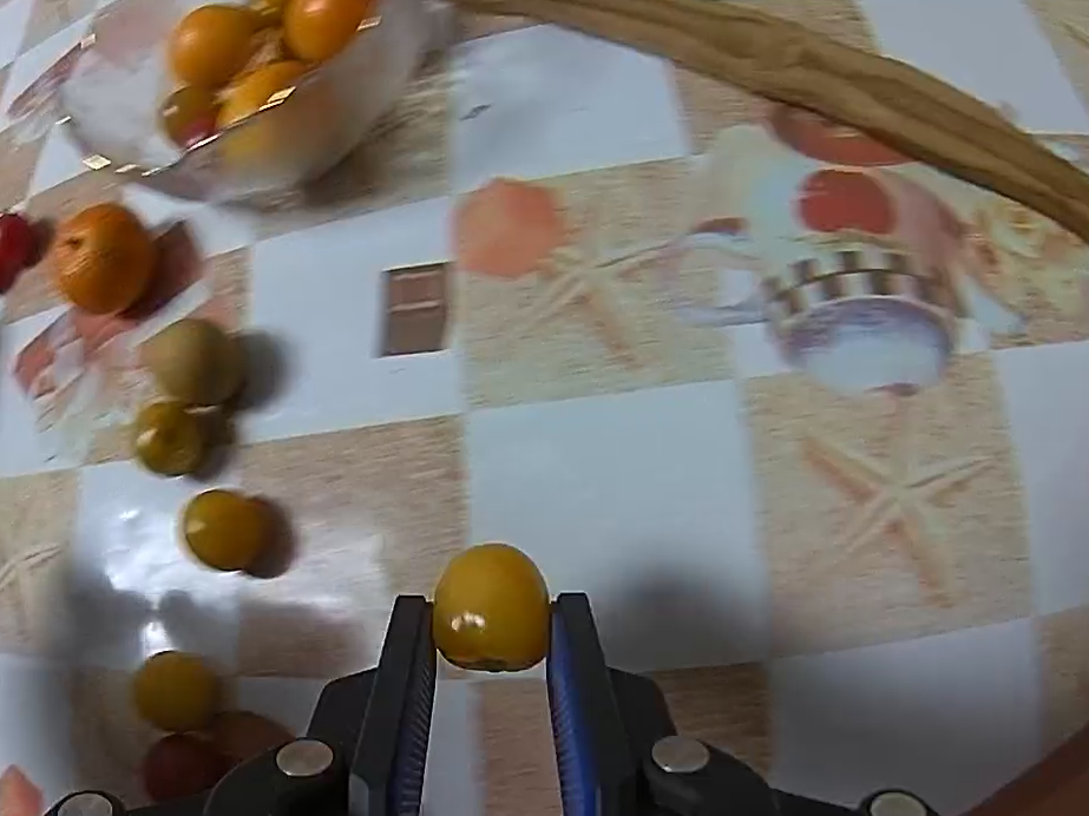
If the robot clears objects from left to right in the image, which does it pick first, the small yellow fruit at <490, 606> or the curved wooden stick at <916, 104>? The small yellow fruit
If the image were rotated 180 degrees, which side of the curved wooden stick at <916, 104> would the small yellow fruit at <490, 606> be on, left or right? Right
